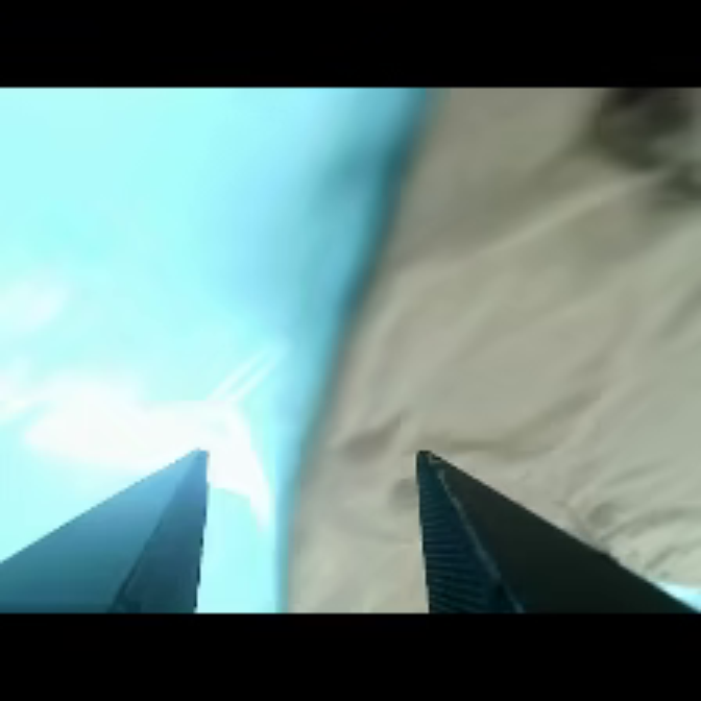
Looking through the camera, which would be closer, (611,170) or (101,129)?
(101,129)

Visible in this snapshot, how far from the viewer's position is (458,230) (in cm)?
22.4

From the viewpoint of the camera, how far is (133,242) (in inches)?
6.89

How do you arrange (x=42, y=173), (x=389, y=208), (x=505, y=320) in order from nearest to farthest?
(x=42, y=173), (x=389, y=208), (x=505, y=320)

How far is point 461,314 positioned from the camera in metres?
0.25

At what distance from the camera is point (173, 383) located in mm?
206

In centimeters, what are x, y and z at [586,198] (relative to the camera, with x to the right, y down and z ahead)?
(8.5, -5.4, 24.5)

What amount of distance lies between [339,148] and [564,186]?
0.285 feet

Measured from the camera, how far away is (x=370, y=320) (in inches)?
9.00

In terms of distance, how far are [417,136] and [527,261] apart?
0.233ft

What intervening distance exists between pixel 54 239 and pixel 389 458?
151mm

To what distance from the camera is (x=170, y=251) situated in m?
0.18

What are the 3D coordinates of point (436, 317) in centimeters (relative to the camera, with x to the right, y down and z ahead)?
(3.5, -1.5, 24.3)

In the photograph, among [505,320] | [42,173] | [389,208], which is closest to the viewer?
[42,173]

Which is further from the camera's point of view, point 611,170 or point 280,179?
point 611,170

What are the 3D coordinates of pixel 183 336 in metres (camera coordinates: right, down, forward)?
(-0.038, -0.007, 0.198)

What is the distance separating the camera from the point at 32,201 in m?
0.16

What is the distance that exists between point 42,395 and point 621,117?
7.39 inches

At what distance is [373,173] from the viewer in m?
0.20

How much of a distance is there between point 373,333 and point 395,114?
0.224 ft

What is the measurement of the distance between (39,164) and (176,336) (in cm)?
5.8

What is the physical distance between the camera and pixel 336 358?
23.1 centimetres

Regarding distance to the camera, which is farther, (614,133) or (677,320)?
(677,320)
